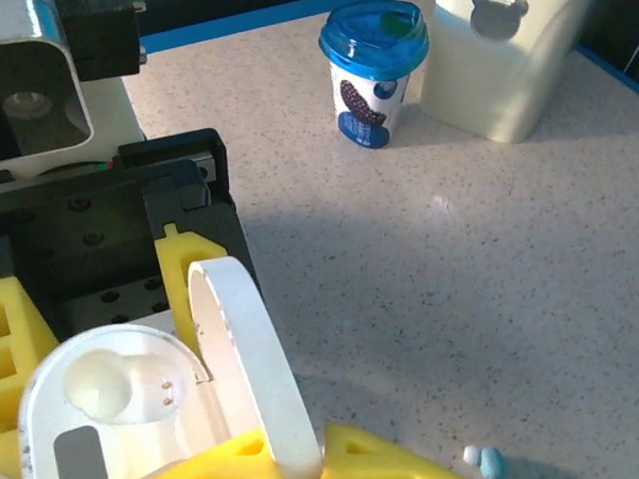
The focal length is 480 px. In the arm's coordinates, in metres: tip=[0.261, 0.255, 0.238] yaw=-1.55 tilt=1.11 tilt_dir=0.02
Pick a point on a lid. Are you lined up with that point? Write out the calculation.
Lid: pixel (256, 355)
Spot straight below the gripper: (308, 452)
Gap right in the picture: about -0.008 m
Gap up in the picture: about 0.009 m
Picture right, in the arm's axes = (cos(yaw), sin(yaw)) = (cos(-1.55), sin(-1.55)) = (0.021, -1.000)
Picture up, in the arm's axes = (-sin(yaw), cos(yaw)) = (1.000, 0.021)
Move = gap right * picture right + gap up * picture up = -0.008 * (0.021, -1.000) + 0.009 * (1.000, 0.021) = (0.009, 0.008) m
Target = tip + move = (0.261, 0.255) + (0.009, 0.008) = (0.270, 0.263) m
Length of the move = sqrt(0.009^2 + 0.008^2) = 0.012 m
Lined up (within 0.02 m)? 0.012 < 0.02, so yes
